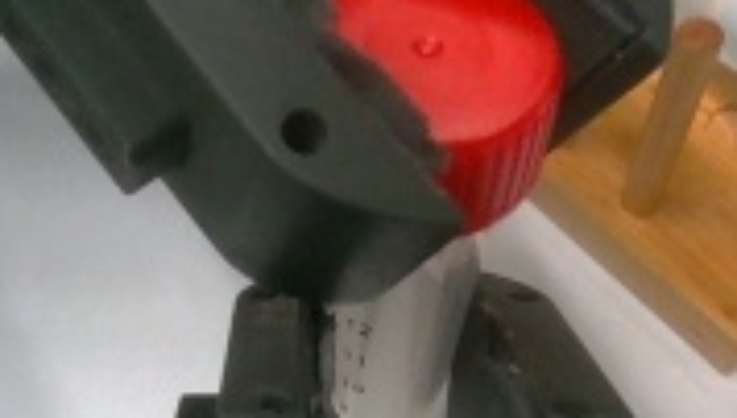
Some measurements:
How far off is the point at (474,97) from whoever took this picture? Roughly is fine.
Answer:
7 centimeters
The point at (503,88) — depth? Roughly is fine.
Answer:
7 centimeters
Is the point at (465,142) in front of the point at (614,122), as seen from the camera?
Answer:
yes
Tell me the distance from the viewpoint to the point at (652,196). Roughly is fine.
Answer:
23 centimeters
quick check: the point at (180,370) or the point at (395,374) closer to cam?
Answer:
the point at (395,374)
